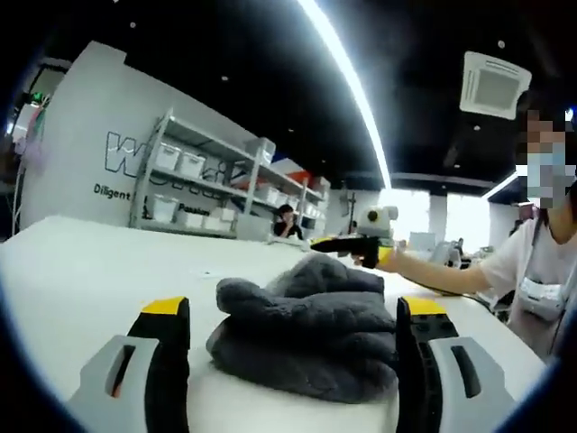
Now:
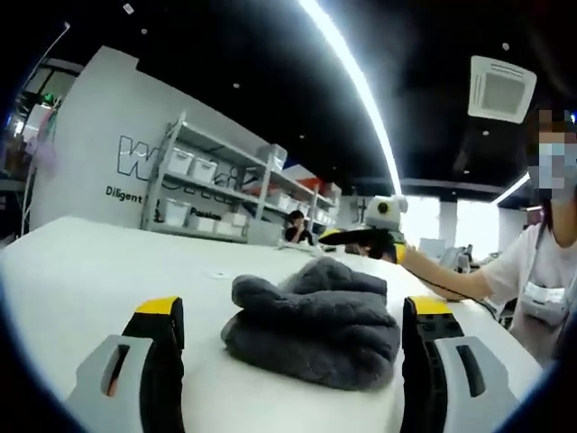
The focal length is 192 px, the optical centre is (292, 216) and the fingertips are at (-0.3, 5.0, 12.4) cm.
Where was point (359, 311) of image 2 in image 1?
[361, 316]
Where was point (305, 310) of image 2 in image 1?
[299, 318]
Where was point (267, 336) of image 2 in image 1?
[257, 347]
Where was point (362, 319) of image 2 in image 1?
[365, 326]
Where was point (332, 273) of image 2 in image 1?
[326, 272]
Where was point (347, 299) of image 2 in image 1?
[346, 302]
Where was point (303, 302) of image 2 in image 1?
[297, 308]
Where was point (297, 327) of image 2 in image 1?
[292, 337]
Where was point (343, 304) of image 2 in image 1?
[342, 309]
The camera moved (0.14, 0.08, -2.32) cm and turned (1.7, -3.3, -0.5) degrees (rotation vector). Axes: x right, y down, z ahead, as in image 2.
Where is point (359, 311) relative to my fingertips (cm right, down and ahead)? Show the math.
Match in image 1: (361, 316)
Lens distortion: too large to triangulate
Estimated depth ≈ 14.1 cm
Right of the camera ≈ 5.7 cm
Down from the camera ≈ 8.1 cm
Offset = (right, down, depth) − fingertips = (5.7, 8.1, 14.1) − (-0.3, 5.0, 12.4) = (6.0, 3.1, 1.7) cm
Is that point where the fingertips would close? no
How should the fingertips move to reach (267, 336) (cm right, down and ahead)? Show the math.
Match in image 1: (257, 347)
Lens distortion: too large to triangulate
Estimated depth ≈ 13.8 cm
Right of the camera ≈ -2.1 cm
Down from the camera ≈ 10.1 cm
Offset = (right, down, depth) − fingertips = (-2.1, 10.1, 13.8) − (-0.3, 5.0, 12.4) = (-1.8, 5.1, 1.4) cm
Is that point where the fingertips would close? no
